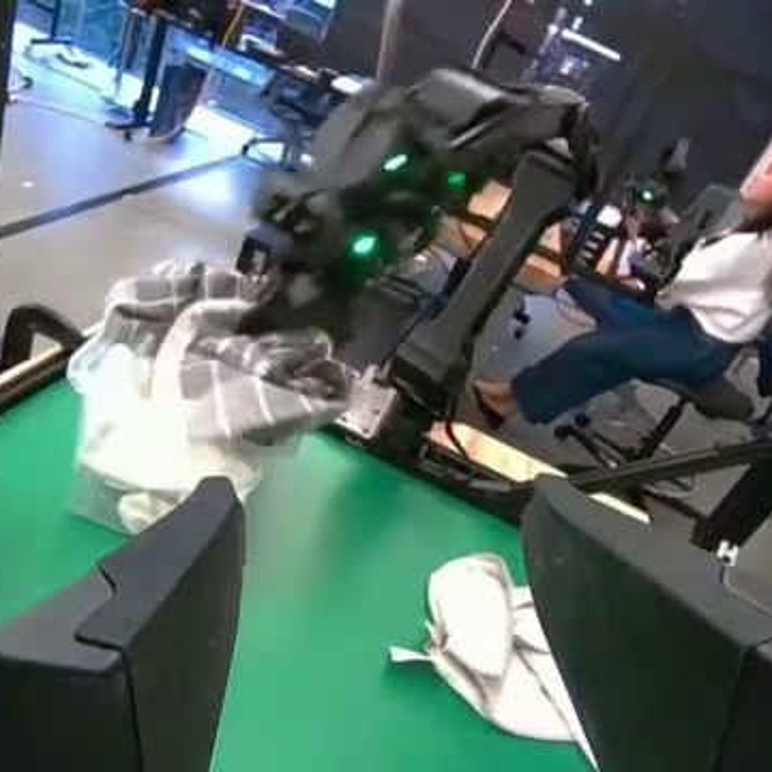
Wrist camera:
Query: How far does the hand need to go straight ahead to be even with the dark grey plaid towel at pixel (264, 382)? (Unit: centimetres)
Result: 42.0
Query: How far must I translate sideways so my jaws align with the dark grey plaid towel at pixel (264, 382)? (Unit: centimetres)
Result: 5.4 to the left
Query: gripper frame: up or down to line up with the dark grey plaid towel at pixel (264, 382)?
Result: down
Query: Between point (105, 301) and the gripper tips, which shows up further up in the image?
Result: point (105, 301)
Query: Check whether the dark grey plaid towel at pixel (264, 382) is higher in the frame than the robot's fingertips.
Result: yes
